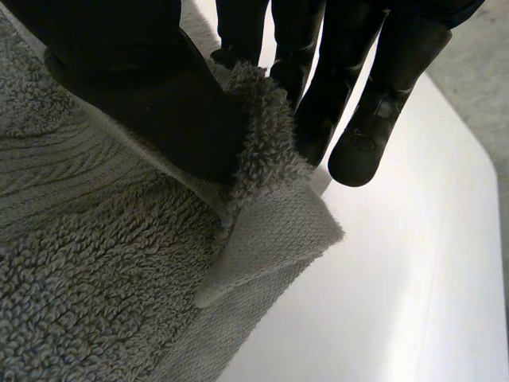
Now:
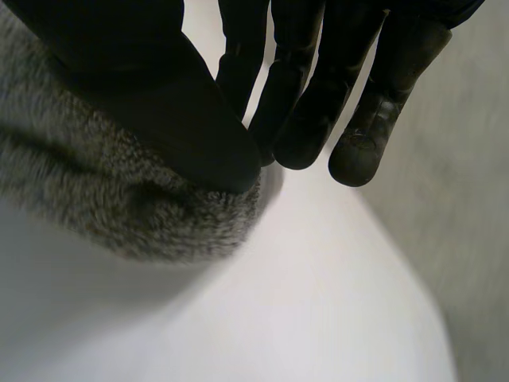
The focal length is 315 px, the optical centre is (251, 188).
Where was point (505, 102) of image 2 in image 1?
out of view
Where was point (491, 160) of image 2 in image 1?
out of view
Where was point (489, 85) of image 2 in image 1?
out of view
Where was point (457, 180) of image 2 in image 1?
out of view
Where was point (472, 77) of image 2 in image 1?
out of view
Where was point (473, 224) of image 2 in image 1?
out of view
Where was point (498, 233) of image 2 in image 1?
out of view
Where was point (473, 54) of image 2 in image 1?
out of view
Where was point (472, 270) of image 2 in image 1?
out of view
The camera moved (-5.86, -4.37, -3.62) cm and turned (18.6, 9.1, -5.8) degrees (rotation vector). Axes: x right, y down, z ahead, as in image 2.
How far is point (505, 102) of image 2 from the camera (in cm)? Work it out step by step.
In image 1: out of view, so can't triangulate
Estimated depth: about 53.8 cm
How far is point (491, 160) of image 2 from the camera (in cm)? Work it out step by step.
In image 1: out of view, so can't triangulate
Estimated depth: about 56.6 cm
